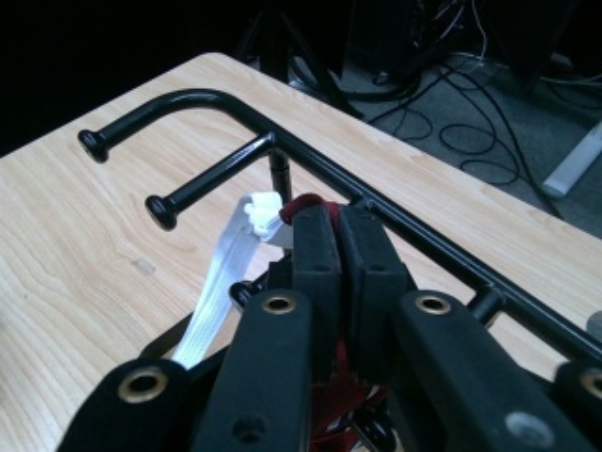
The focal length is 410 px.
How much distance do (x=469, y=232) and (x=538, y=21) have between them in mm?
1264

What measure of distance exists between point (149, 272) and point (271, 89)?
0.910 feet

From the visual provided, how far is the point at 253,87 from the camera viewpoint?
0.502 m

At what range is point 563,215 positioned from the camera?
3.947 ft

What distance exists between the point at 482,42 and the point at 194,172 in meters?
1.658

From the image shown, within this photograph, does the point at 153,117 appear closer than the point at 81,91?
Yes

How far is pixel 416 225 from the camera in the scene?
11.8 centimetres

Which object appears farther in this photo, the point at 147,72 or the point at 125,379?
the point at 147,72

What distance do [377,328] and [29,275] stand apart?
352 mm

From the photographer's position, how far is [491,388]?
0.052 m

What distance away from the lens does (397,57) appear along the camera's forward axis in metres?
1.492

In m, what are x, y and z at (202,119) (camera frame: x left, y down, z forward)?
(0.112, -0.121, 0.464)

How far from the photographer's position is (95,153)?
149 millimetres

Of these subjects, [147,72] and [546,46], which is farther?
[546,46]

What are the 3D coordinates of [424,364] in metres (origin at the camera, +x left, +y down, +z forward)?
(-0.018, 0.020, 0.060)

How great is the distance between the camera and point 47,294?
1.065 feet

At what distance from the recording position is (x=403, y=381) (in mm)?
72
